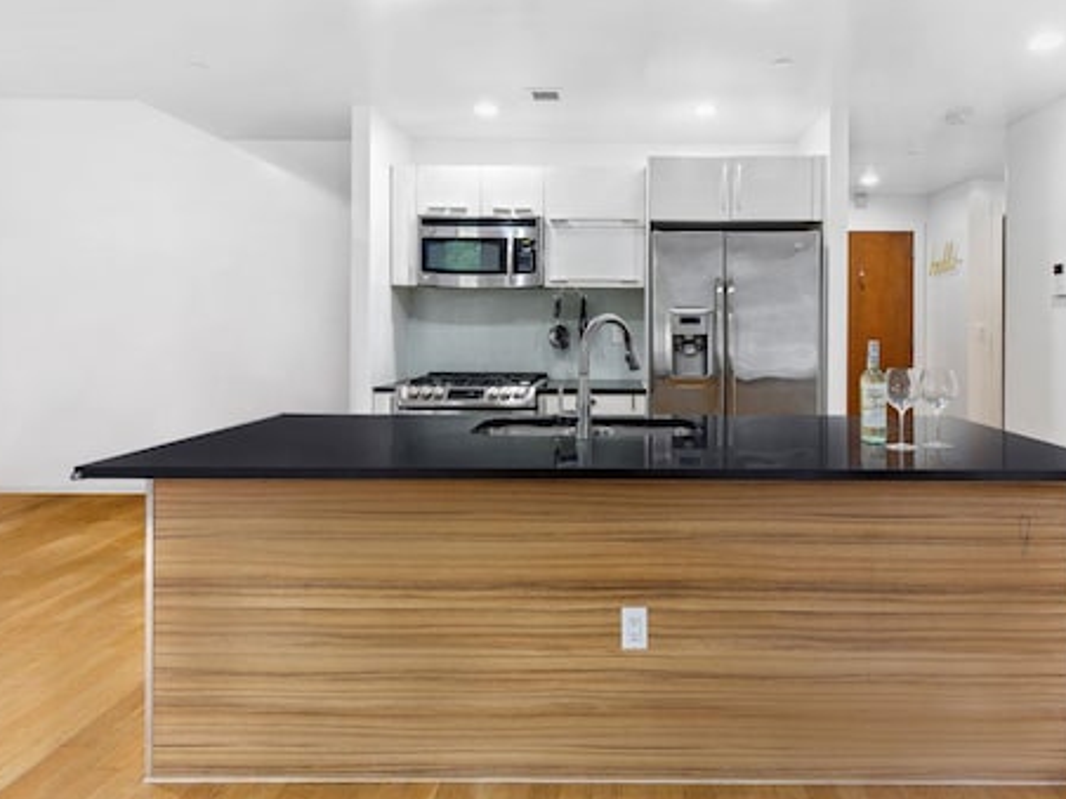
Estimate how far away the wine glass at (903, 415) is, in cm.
240.2
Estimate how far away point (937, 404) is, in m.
2.361
